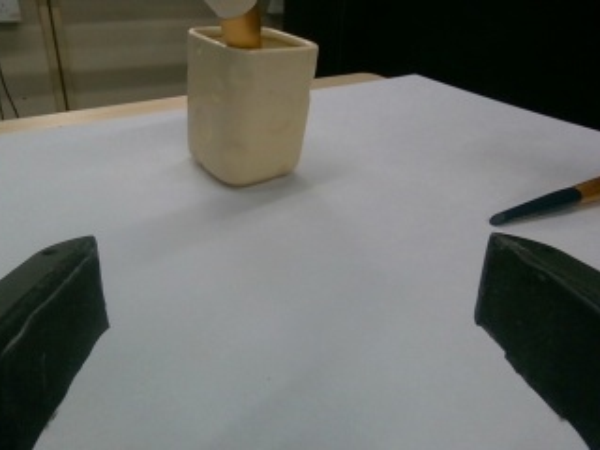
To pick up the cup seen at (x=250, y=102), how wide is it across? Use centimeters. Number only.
9.6

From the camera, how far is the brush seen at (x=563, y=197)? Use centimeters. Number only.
34.4

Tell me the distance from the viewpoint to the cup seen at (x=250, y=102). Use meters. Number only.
0.289

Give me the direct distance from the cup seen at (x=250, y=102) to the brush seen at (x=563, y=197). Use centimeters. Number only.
28.0

